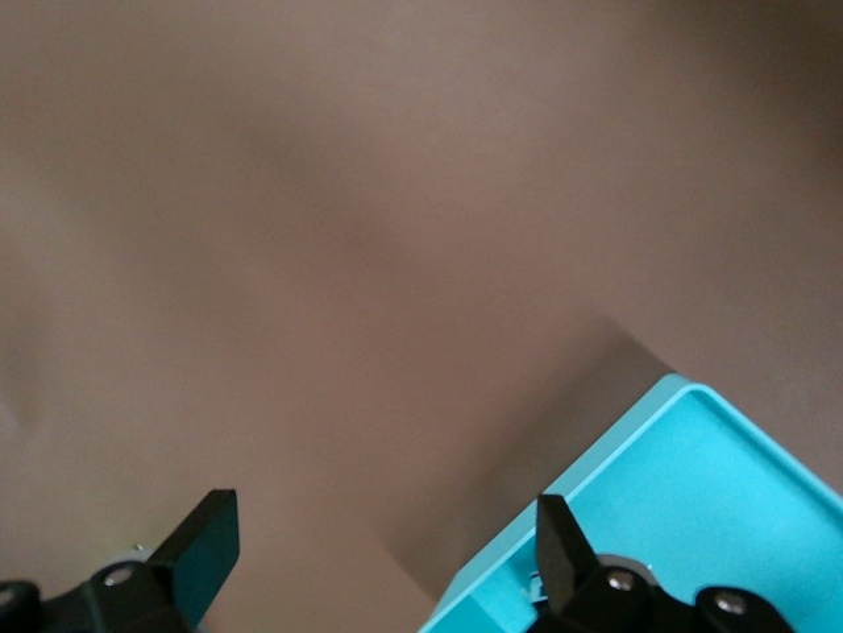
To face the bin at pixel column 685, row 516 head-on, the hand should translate twenty-three centimetres right and fourteen centimetres down.
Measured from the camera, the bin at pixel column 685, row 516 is forty-three centimetres away.
